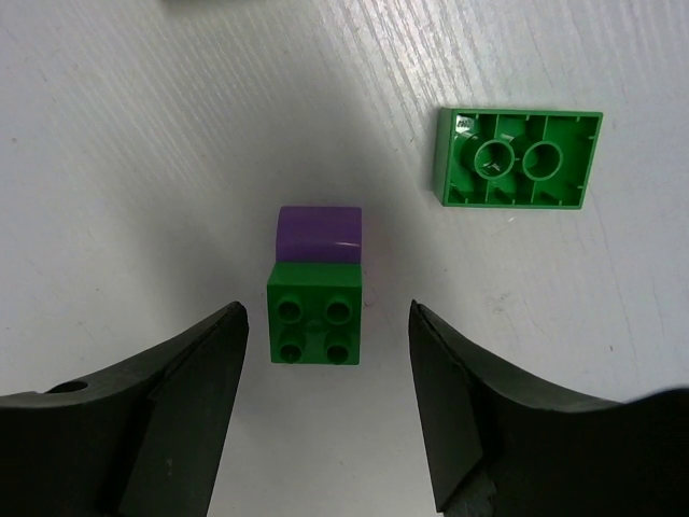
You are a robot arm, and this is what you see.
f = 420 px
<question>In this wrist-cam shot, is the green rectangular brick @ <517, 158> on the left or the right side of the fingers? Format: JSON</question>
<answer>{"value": "right"}</answer>
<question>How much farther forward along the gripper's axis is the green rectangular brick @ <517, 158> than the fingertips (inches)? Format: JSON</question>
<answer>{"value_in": 1.4}</answer>
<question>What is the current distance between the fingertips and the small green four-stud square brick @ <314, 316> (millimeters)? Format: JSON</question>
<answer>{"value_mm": 9}</answer>
